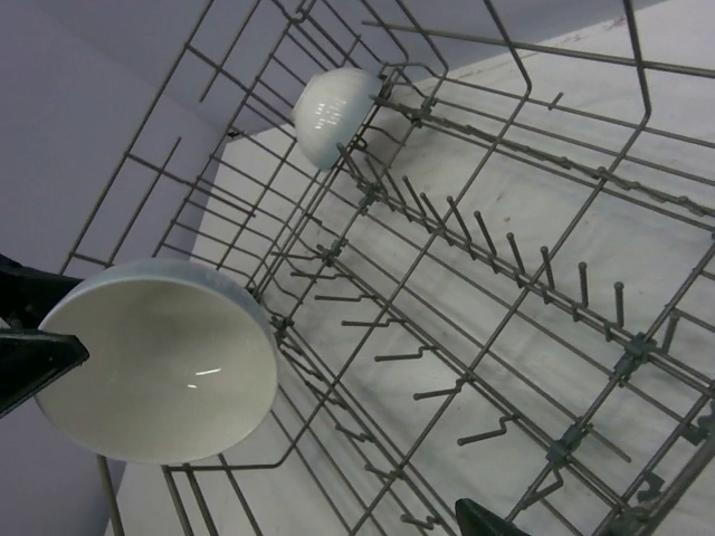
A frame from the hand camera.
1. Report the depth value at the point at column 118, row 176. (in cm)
68.9 cm
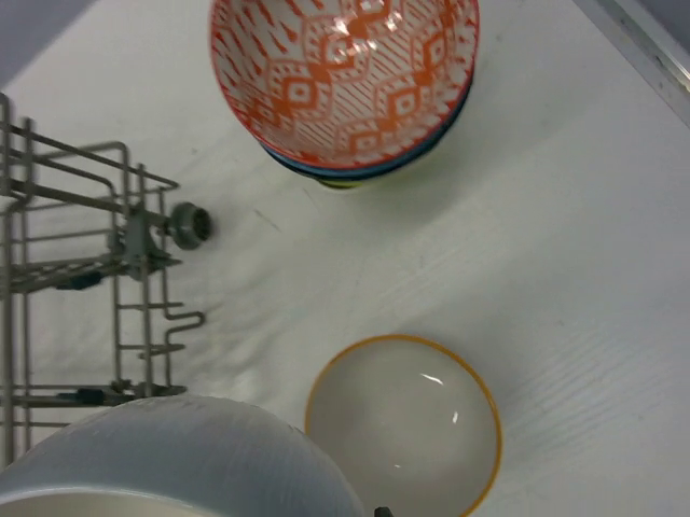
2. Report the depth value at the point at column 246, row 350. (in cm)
34.6 cm
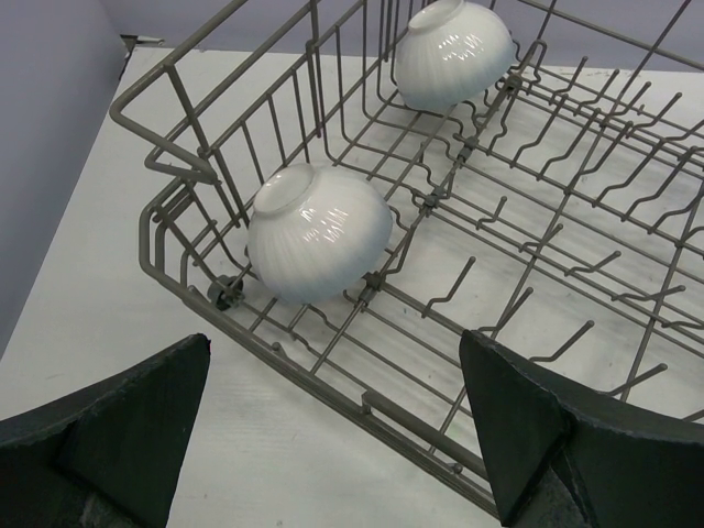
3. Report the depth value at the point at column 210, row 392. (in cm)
36.6 cm
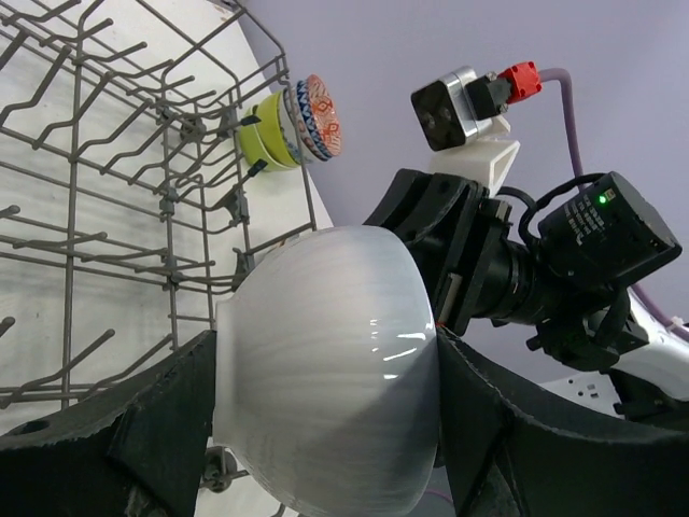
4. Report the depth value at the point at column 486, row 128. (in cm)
25.0 cm
